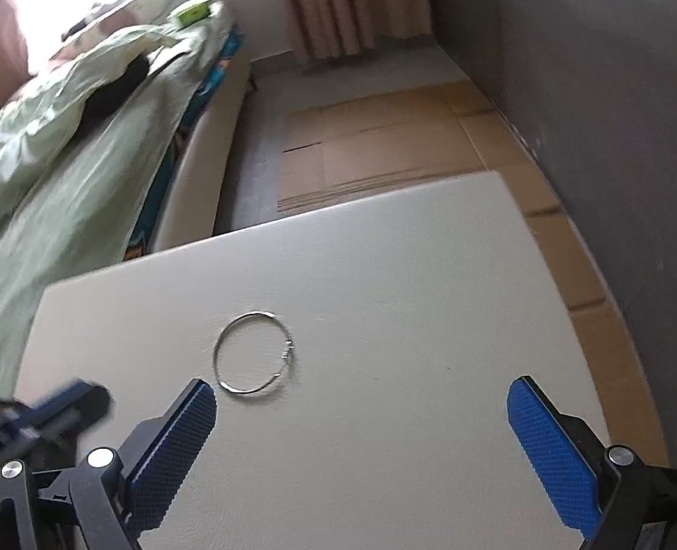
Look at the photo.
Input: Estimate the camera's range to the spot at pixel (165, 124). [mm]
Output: 645 millimeters.
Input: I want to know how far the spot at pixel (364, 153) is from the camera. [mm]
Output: 1004 millimeters.
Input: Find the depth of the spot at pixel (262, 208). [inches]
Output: 38.2 inches.
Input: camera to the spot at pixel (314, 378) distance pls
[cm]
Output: 18.6 centimeters.
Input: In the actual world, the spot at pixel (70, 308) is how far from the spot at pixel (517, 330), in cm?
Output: 35.6 centimeters.
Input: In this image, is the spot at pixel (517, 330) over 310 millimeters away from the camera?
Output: No.
